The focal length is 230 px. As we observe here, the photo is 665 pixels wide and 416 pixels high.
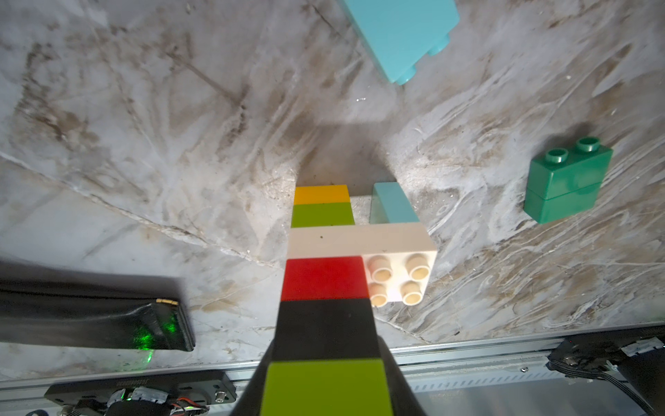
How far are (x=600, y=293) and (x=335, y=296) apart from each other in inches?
12.13

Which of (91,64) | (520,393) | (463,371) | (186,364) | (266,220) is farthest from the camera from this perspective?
(520,393)

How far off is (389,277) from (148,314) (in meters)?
0.186

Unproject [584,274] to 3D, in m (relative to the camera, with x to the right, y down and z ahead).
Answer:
(0.232, 0.048, 0.211)

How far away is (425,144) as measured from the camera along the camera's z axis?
0.441 feet

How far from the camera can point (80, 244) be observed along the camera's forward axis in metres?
0.159

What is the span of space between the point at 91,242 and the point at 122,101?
103 millimetres

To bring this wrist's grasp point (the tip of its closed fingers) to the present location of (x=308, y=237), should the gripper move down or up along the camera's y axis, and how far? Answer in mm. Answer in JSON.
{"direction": "up", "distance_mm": 41}

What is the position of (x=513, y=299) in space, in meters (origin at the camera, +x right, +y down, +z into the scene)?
(0.180, 0.075, 0.227)

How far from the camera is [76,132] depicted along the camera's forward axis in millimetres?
120

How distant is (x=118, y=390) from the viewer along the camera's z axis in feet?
0.875

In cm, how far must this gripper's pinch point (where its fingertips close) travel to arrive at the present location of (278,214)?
8.6

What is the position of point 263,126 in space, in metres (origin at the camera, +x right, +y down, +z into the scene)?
(-0.035, -0.045, 0.124)

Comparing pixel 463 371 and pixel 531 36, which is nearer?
pixel 531 36

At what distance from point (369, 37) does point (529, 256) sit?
20.6 centimetres

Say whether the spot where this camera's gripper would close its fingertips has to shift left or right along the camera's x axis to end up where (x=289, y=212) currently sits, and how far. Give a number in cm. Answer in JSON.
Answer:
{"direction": "left", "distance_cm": 2.7}

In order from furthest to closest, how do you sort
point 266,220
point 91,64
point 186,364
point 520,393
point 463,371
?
point 520,393 → point 463,371 → point 186,364 → point 266,220 → point 91,64

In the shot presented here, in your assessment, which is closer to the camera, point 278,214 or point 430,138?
point 430,138

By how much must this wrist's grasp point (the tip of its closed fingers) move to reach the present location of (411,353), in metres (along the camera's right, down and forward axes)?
(0.098, 0.101, 0.182)

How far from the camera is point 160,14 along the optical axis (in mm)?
97

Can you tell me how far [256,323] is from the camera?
0.736 ft

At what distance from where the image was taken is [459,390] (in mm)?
346

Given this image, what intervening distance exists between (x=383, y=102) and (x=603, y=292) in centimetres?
29.3

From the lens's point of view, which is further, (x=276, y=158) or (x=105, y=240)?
(x=105, y=240)

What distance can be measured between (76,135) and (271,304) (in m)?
0.163

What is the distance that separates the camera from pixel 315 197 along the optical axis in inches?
5.26

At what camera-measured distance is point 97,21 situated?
3.81 inches
